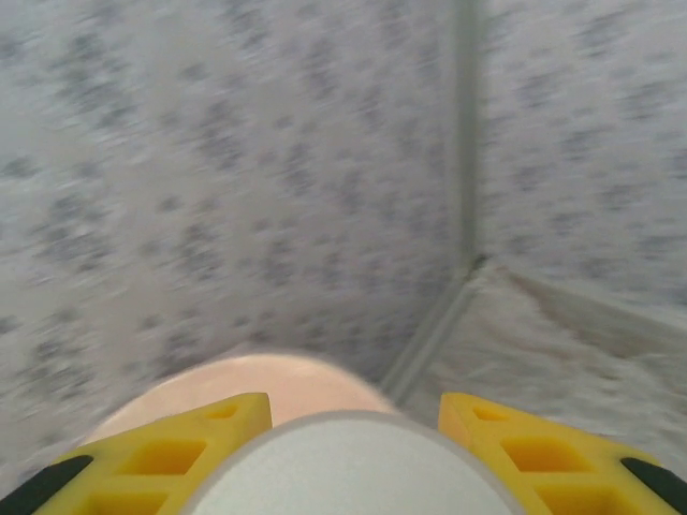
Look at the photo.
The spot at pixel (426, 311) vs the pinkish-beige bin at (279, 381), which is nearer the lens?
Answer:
the pinkish-beige bin at (279, 381)
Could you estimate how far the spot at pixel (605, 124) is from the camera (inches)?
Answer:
19.3 in
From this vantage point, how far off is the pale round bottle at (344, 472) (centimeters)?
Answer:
5.8 cm
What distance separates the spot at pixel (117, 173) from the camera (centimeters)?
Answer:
25.2 cm
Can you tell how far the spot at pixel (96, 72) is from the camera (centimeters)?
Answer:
22.7 cm
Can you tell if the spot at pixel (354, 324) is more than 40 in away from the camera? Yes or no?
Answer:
no
